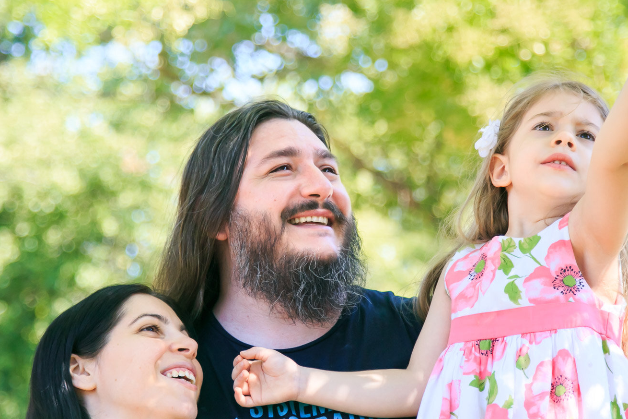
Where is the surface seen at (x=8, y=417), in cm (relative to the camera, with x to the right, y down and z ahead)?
(-316, 215, 792)

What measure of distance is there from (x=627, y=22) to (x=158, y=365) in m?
4.13

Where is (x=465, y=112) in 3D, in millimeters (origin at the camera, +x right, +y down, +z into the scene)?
(1172, -753, 5945)

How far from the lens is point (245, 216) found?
9.52 ft

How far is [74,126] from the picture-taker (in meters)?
7.47

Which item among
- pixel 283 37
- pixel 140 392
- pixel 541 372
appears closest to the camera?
pixel 541 372

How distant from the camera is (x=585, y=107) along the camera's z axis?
7.76 feet

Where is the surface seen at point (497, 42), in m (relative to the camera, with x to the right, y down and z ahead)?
(1.29, -1.17, 5.40)

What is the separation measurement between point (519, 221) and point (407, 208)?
5337 mm

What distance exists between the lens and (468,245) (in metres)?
2.65

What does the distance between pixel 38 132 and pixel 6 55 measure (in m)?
1.97

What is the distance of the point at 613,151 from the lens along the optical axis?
1.76 meters

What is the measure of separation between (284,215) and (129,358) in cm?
75

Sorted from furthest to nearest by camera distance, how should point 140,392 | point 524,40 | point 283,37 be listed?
point 283,37, point 524,40, point 140,392

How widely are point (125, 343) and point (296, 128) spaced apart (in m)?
1.08

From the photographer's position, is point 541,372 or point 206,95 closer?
point 541,372

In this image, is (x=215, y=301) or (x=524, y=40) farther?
(x=524, y=40)

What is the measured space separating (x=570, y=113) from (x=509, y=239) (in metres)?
0.43

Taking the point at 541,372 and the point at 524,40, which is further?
the point at 524,40

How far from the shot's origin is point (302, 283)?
2.76m

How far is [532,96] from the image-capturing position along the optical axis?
2545 millimetres

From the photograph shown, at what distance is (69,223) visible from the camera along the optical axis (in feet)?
25.6

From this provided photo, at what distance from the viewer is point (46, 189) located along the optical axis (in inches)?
294
